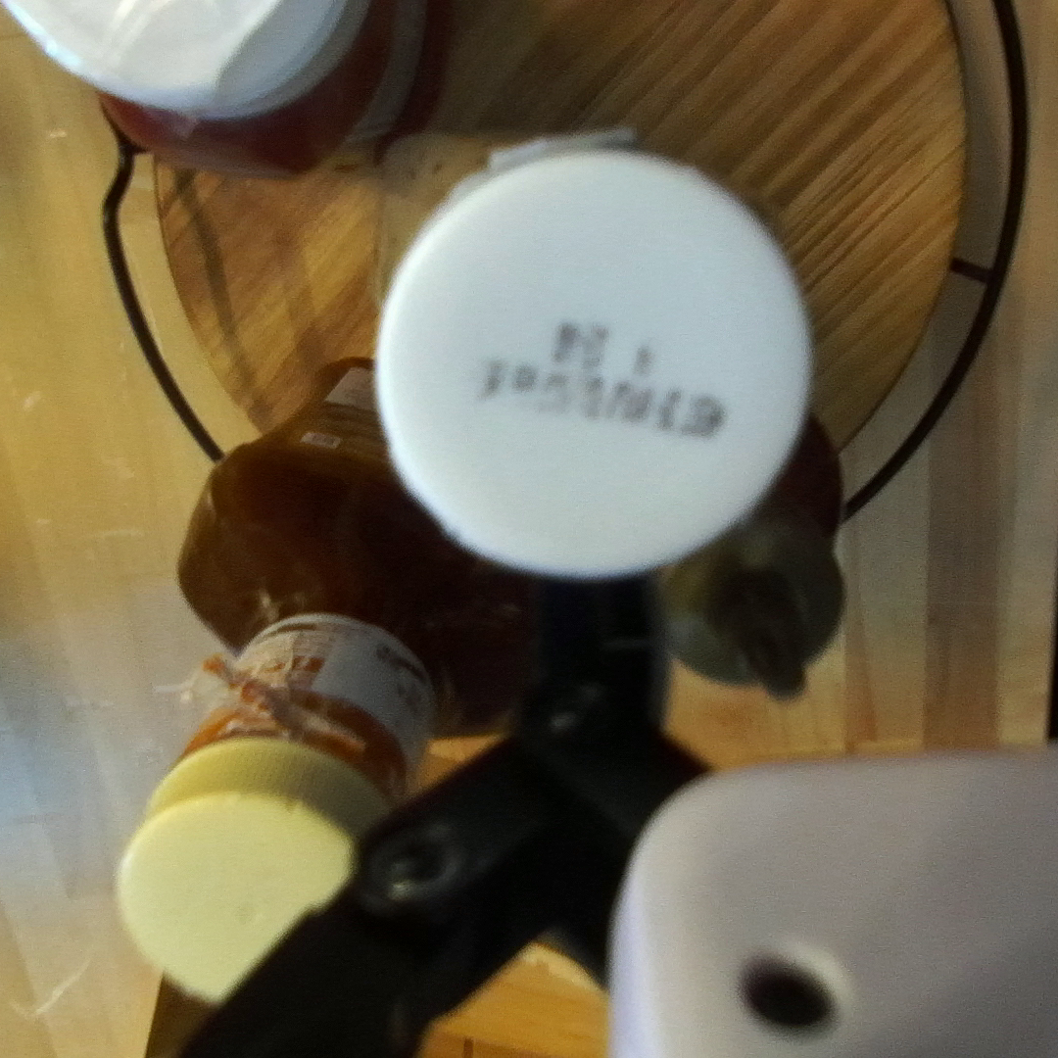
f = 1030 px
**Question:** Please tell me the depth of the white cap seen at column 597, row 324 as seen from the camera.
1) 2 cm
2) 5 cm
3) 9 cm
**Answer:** 3

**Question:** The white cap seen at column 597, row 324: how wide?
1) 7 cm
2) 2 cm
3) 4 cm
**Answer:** 3

